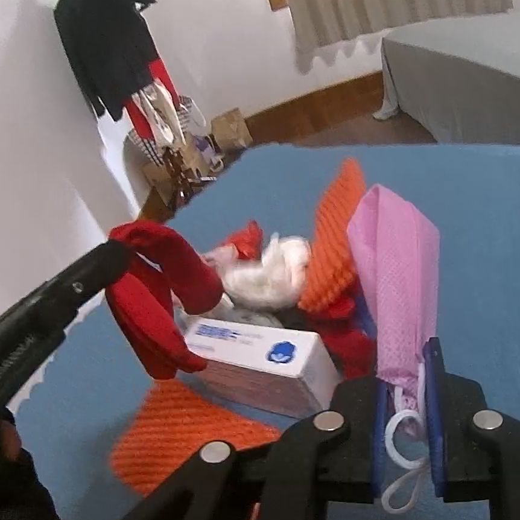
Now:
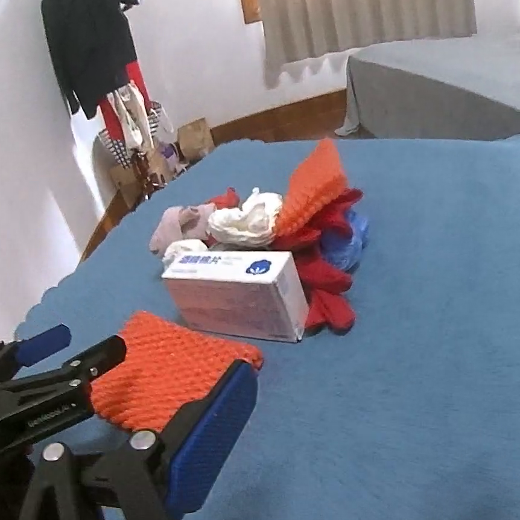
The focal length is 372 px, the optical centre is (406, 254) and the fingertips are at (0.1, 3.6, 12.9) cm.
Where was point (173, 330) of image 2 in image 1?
[197, 405]
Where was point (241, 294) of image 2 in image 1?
[265, 381]
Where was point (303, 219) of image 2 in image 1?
[331, 294]
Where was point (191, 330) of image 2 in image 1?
[217, 404]
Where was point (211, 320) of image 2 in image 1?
[237, 394]
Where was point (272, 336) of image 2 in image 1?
[303, 416]
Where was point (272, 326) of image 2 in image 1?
[302, 410]
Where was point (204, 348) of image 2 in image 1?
[232, 431]
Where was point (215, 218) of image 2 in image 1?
[230, 279]
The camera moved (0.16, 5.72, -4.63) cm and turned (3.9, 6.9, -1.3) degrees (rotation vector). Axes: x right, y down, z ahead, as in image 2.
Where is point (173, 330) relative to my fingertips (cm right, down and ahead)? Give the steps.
Match in image 1: (197, 405)
Lens distortion: too large to triangulate
Depth by eye ~ 23.6 cm
Right of the camera ~ -17.6 cm
Down from the camera ~ 5.8 cm
Offset = (right, down, depth) - fingertips = (-17.6, 5.8, 23.6) - (0.1, 3.6, 12.9) = (-17.7, 2.2, 10.7) cm
Between the fingers? no
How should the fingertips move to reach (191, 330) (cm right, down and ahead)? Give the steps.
Match in image 1: (217, 404)
Lens distortion: too large to triangulate
Depth by eye ~ 23.4 cm
Right of the camera ~ -15.7 cm
Down from the camera ~ 5.6 cm
Offset = (right, down, depth) - fingertips = (-15.7, 5.6, 23.4) - (0.1, 3.6, 12.9) = (-15.8, 2.0, 10.5) cm
Between the fingers? no
